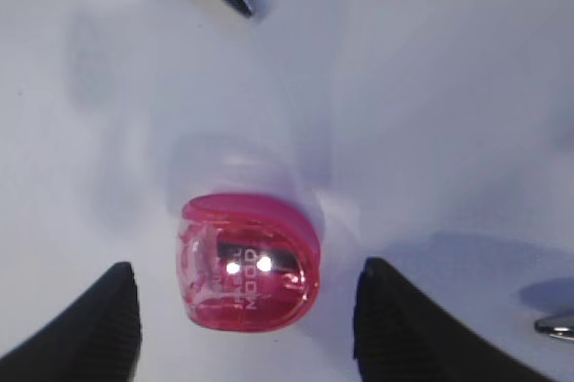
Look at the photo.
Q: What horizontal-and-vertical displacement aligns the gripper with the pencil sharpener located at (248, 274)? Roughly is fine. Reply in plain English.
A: Aligning the claw with the pencil sharpener located at (248, 274) in the gripper frame takes 0 cm right and 1 cm down.
